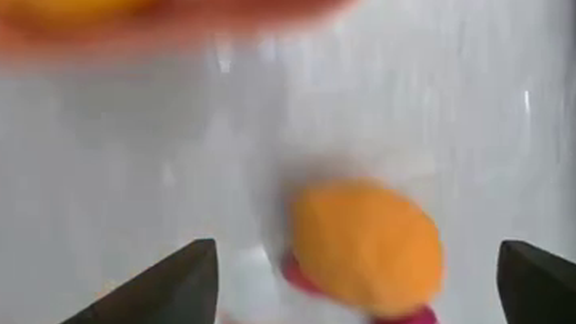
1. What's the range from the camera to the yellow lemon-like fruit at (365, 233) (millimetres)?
Approximately 211 millimetres.
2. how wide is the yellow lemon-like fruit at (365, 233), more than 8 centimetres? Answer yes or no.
No.
